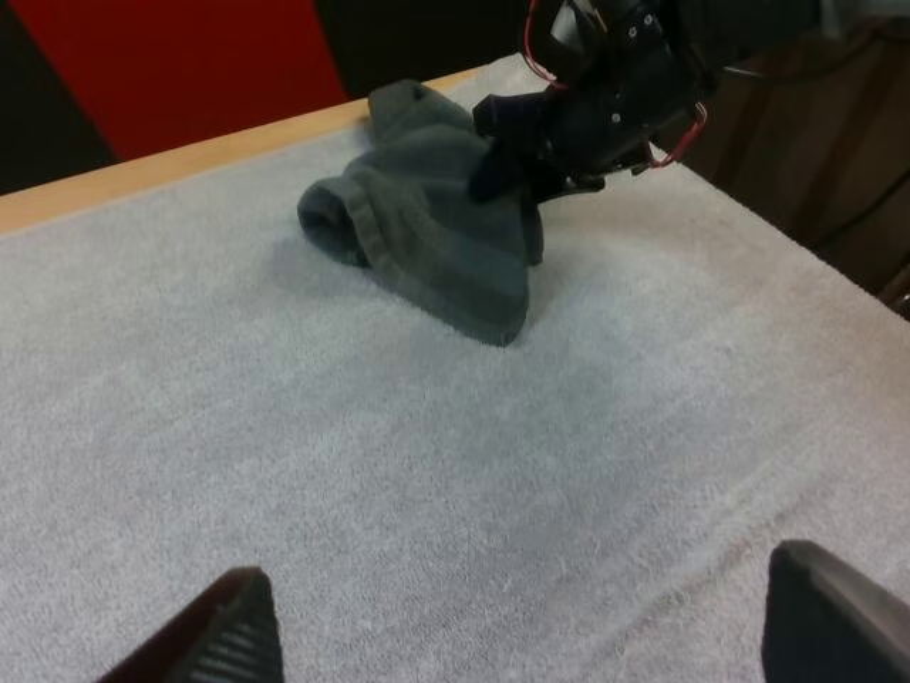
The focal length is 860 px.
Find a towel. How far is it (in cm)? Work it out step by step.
Pixel: (425, 241)
Edges: (354, 157), (538, 262)
Span in the image = sqrt((538 - 354)^2 + (262 - 157)^2) = 212 px
Actual span: about 14.8 cm
Depth = focal length * actual span / span in the image = 860 * 14.8 / 212 = 60.0 cm
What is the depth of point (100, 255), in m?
0.541
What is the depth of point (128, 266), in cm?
53.9
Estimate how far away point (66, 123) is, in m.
0.830
